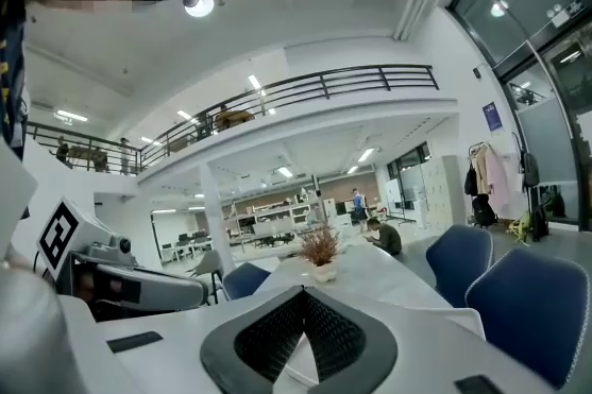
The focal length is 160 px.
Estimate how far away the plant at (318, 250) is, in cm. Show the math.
Real size ≈ 16.6 cm
Endpoints: (316, 266), (321, 228)
Size in pixels = √((321 - 316)² + (266 - 228)²) = 38 px
Depth = focal length · real size / size in pixels = 160 · 16.6 / 38 = 69.9 cm
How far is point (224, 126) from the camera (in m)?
3.074
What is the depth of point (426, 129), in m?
3.331
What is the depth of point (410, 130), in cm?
373.6
